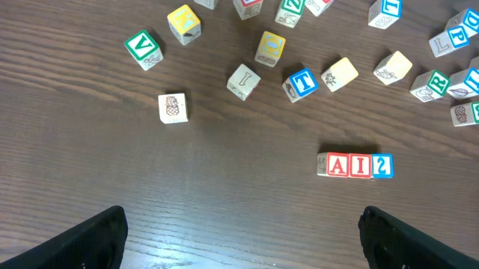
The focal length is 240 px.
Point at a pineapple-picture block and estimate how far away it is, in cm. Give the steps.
Pixel: (172, 101)
Endpoints: (171, 94), (174, 122)
Size in the image = sqrt((174 - 171)^2 + (122 - 94)^2) = 28 px
True size: about 3.3 cm
Distance from the camera = focal length * true size / size in the image = 240 * 3.3 / 28 = 28.3 cm
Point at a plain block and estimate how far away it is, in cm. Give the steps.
Pixel: (243, 81)
Endpoints: (234, 93), (252, 71)
Size in the image = sqrt((252 - 234)^2 + (93 - 71)^2) = 28 px
True size: about 3.5 cm
Distance from the camera = focal length * true size / size in the image = 240 * 3.5 / 28 = 30.0 cm
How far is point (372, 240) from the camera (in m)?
0.084
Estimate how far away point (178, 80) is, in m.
0.318
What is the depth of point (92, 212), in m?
0.286
